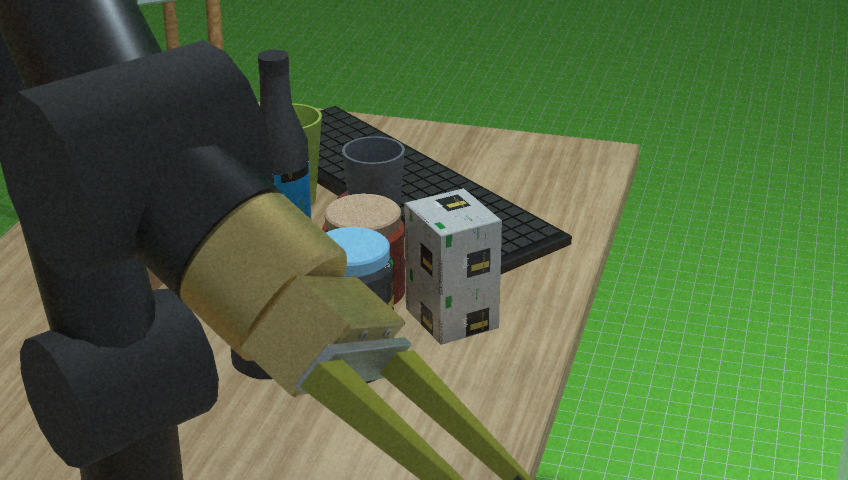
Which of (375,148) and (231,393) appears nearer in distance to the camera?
(231,393)

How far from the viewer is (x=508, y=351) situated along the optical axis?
4.550ft

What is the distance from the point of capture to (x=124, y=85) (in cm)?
70.4

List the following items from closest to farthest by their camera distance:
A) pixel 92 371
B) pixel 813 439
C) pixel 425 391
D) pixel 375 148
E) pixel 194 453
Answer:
pixel 425 391, pixel 92 371, pixel 194 453, pixel 375 148, pixel 813 439

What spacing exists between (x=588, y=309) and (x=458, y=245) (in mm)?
201

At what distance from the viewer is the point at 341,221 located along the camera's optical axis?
55.45 inches

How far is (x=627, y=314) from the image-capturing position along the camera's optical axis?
2.60m

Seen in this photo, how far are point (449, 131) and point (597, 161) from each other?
0.640 ft

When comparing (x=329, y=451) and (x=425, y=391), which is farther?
(x=329, y=451)

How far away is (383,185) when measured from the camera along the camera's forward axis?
1.50 metres

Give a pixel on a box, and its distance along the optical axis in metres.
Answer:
(452, 265), 1.359 metres

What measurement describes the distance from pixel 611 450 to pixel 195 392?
1.34m

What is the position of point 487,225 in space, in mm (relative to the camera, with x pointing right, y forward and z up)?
(59, 1357, 14)

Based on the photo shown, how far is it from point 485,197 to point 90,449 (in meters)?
0.74

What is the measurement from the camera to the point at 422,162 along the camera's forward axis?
66.98 inches

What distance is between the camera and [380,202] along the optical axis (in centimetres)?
144.2

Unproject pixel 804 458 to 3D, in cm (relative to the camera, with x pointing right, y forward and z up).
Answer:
(58.5, 223.8, -33.6)

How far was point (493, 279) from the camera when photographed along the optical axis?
4.562ft
